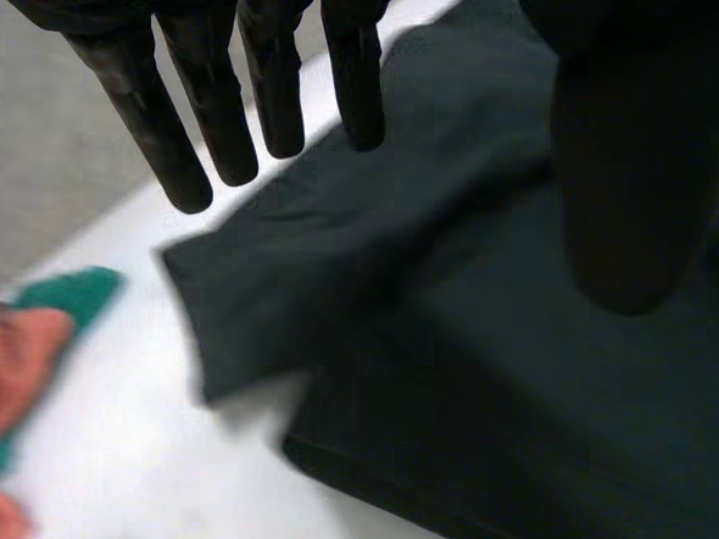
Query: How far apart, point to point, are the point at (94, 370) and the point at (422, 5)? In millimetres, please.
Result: 648 millimetres
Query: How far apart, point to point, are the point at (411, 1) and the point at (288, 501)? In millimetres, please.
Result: 759 millimetres
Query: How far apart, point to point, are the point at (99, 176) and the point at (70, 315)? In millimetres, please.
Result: 336 millimetres
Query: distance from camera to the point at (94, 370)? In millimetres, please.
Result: 376 millimetres
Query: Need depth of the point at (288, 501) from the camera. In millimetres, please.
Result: 242 millimetres
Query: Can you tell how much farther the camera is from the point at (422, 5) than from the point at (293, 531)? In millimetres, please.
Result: 473 millimetres
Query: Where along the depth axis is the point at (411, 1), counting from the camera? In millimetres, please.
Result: 758 millimetres
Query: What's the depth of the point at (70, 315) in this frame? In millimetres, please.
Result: 421 millimetres
